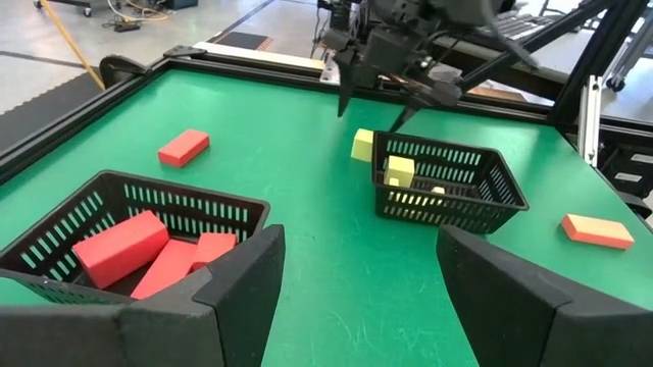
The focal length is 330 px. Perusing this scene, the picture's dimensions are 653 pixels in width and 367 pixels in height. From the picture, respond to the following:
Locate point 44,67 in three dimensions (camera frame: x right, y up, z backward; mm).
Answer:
(-2243, 939, -2574)

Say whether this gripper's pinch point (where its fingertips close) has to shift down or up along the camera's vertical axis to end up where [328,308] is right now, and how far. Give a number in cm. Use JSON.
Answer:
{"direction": "down", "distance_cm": 8.6}

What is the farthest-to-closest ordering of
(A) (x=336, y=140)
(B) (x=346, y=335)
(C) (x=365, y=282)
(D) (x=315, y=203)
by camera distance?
(A) (x=336, y=140), (D) (x=315, y=203), (C) (x=365, y=282), (B) (x=346, y=335)

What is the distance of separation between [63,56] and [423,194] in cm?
358.6

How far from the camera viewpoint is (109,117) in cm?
46.5

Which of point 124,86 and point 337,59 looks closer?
point 337,59

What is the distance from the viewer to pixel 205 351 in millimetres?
57

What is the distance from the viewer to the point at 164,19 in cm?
379.1

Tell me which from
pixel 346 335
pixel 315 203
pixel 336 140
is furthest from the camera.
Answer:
pixel 336 140

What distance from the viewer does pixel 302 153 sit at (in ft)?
1.497

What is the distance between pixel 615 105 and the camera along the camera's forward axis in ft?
9.960

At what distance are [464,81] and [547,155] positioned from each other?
0.187m

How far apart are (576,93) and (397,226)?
0.466 m

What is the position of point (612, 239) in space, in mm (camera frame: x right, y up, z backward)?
(318, -58, -366)

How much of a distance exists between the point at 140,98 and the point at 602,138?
2.704 ft

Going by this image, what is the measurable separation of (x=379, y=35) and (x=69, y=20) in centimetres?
444.3

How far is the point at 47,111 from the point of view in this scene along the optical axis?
208.1 centimetres

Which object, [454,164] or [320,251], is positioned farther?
[454,164]

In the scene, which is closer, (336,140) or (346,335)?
(346,335)

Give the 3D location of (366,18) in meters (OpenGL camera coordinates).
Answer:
(0.056, 0.251, -0.491)

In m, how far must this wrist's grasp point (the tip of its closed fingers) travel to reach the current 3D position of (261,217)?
0.179

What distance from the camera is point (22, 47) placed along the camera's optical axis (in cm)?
282.1

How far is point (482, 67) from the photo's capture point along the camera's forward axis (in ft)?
1.905

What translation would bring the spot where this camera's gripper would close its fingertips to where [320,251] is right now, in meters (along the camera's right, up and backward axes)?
(-0.018, -0.045, -0.219)

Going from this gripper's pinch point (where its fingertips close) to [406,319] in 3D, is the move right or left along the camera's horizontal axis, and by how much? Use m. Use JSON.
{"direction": "right", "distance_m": 0.057}

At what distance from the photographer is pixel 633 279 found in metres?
0.340

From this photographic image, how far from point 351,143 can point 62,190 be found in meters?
0.354
